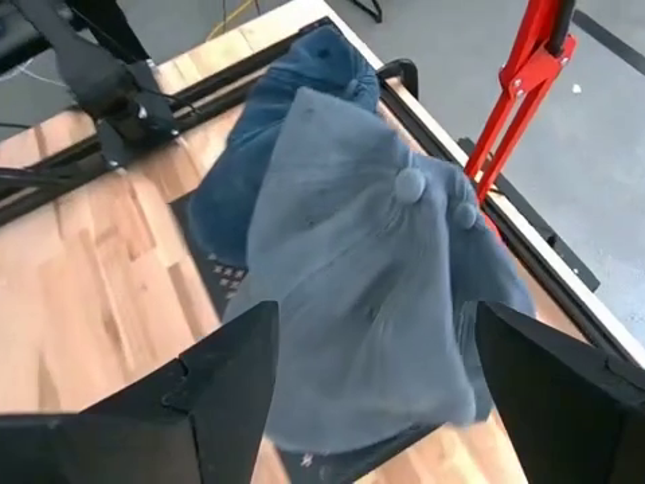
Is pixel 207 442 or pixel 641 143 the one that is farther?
pixel 641 143

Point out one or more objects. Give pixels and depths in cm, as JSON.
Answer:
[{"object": "grey hat", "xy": [368, 283], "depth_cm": 22.8}]

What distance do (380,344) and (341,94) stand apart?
0.206 meters

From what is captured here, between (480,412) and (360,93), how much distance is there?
0.238 m

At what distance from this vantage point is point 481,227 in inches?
10.25

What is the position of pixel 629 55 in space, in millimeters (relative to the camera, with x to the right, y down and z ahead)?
(1180, -715, 1605)

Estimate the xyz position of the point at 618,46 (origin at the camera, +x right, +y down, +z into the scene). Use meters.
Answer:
(1.161, -0.767, 1.639)

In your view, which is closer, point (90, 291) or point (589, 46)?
point (90, 291)

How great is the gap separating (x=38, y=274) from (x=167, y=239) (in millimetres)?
201

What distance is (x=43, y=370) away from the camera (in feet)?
1.926

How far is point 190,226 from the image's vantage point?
45.8 centimetres

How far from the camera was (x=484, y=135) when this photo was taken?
357mm

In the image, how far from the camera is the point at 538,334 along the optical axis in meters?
0.082

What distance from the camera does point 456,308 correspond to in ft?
0.827

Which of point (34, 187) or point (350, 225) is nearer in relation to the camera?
point (350, 225)

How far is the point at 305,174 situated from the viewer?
238mm

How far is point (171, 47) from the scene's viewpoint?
2.136 m

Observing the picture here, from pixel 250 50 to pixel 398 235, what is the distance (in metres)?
0.684
